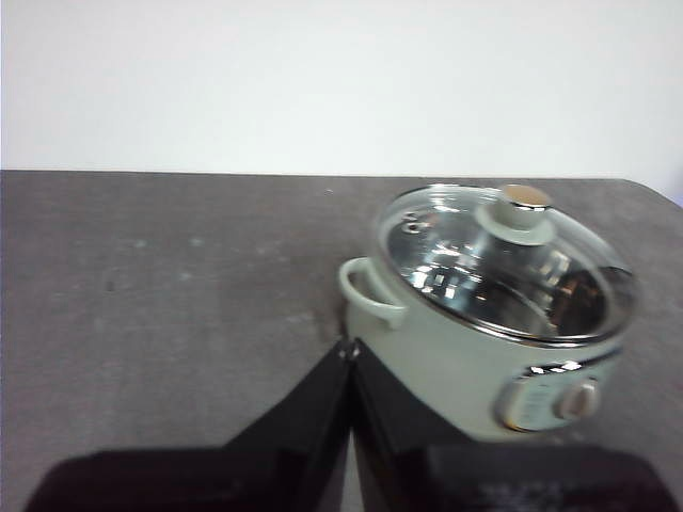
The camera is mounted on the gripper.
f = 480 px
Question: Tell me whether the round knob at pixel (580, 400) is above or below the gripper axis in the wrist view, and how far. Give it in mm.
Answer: Go 164 millimetres down.

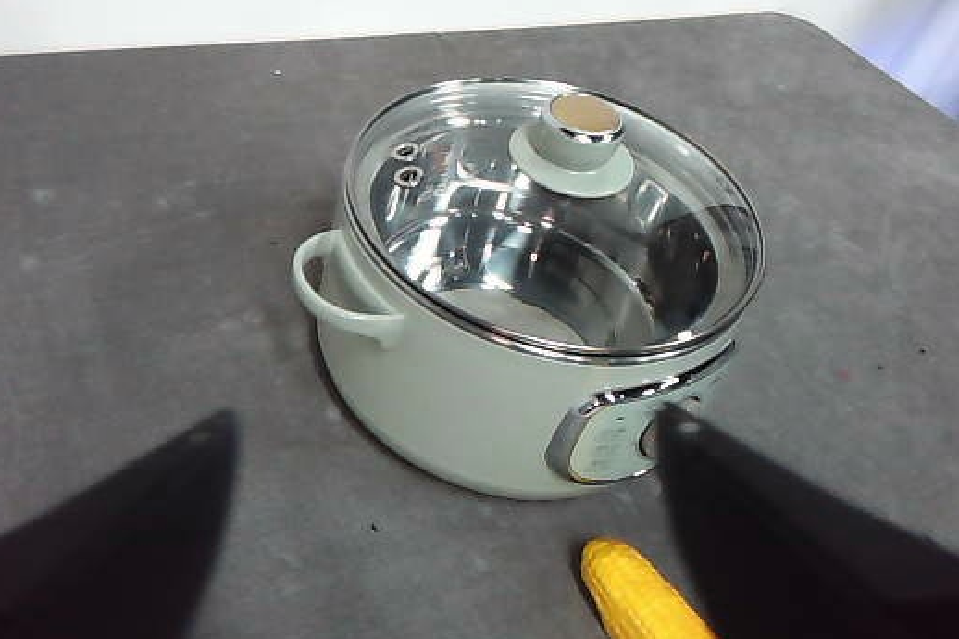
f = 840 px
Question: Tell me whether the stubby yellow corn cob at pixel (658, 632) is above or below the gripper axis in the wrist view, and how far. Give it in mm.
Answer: Go 235 millimetres down.

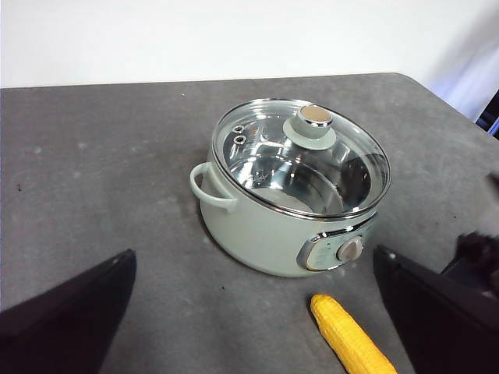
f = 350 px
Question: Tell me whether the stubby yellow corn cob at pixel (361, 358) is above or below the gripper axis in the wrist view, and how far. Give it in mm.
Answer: Go 235 millimetres down.

